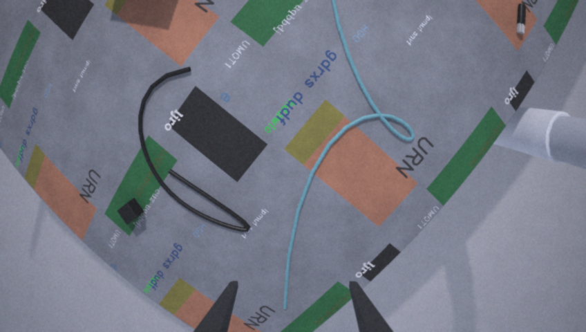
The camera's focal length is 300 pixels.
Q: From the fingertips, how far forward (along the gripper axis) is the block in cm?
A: 24.3 centimeters.
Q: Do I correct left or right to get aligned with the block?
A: Left.
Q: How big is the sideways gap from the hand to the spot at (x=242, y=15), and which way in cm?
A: 6.7 centimeters left.
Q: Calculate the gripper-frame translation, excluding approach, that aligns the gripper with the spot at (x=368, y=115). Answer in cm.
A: 9.8 centimeters right; 7.3 centimeters up.
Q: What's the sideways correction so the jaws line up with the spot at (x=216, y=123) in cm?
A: 10.4 centimeters left.
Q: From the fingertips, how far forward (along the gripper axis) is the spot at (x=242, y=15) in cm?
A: 26.6 centimeters.
